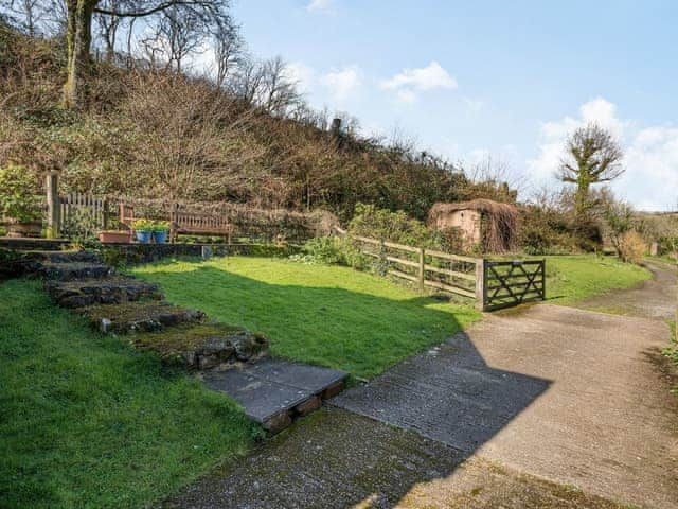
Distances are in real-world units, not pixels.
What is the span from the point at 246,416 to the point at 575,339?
5.75 m

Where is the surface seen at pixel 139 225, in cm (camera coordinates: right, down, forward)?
(-455, -66, 927)

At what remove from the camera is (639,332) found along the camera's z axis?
7.30 m

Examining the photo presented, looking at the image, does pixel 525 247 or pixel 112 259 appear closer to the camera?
pixel 112 259

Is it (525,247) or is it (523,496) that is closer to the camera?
(523,496)

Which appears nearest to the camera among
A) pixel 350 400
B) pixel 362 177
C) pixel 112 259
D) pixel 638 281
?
pixel 350 400

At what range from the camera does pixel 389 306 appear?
7695 mm

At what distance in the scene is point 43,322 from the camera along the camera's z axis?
411 cm

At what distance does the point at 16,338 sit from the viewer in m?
3.69

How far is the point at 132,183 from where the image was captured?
13.2 metres

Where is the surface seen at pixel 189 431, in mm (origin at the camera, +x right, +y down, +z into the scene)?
(-1094, 1287, 2965)

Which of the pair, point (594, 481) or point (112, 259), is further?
point (112, 259)

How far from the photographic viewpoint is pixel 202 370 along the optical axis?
12.5 feet

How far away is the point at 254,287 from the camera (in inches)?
298

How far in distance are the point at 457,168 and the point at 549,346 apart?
66.7 ft

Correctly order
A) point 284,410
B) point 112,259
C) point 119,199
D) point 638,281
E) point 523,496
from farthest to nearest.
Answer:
point 638,281 → point 119,199 → point 112,259 → point 284,410 → point 523,496

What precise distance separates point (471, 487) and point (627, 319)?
7596mm

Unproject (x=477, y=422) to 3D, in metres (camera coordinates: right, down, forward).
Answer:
(1.22, 1.48, 3.58)

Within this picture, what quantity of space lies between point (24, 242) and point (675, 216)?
1520cm

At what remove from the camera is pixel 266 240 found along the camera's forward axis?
1382 cm

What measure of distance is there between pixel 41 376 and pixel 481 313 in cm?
737

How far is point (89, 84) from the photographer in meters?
15.5

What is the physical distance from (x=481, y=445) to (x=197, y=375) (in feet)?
8.21
